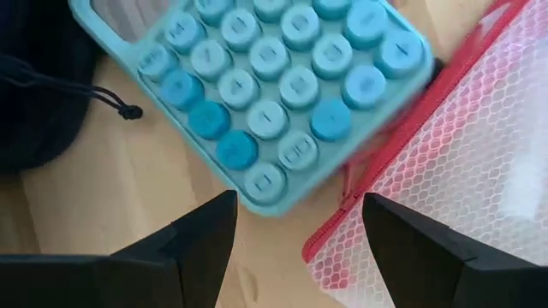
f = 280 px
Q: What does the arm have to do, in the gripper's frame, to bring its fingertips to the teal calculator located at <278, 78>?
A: 9 mm to the left; 45 mm up; 49 mm forward
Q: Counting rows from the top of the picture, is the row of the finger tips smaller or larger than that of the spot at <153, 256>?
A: smaller
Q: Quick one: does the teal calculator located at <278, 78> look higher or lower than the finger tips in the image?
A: higher
